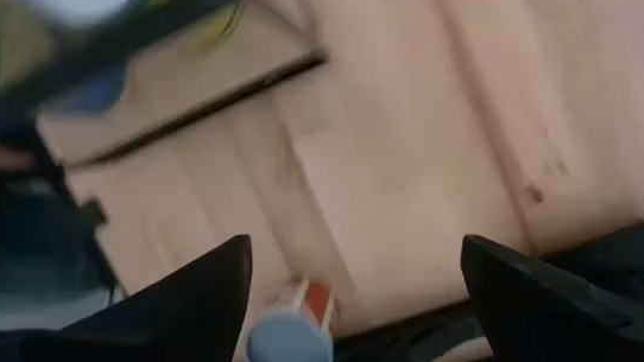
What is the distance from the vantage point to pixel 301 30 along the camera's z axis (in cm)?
25.8

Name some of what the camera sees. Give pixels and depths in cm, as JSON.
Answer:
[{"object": "red-labelled can", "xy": [288, 345], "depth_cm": 26.9}]

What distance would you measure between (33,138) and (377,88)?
286 millimetres

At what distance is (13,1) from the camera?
28.0 cm

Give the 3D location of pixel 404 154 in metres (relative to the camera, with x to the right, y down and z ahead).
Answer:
(0.062, -0.020, 0.292)

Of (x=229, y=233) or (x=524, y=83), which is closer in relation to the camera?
(x=524, y=83)

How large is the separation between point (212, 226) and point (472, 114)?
220 mm

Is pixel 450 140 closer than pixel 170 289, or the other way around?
pixel 170 289

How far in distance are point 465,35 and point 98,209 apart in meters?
0.321

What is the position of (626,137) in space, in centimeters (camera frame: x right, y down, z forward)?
(21.5, -3.1, 26.8)

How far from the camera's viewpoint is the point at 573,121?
0.271 metres

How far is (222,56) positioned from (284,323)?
186 mm

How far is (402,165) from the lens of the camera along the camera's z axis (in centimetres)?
29.3

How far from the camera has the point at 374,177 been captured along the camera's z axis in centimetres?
29.8

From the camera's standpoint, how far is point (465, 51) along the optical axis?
27.3cm

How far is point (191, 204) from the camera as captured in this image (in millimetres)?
317

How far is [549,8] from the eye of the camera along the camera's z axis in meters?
0.261
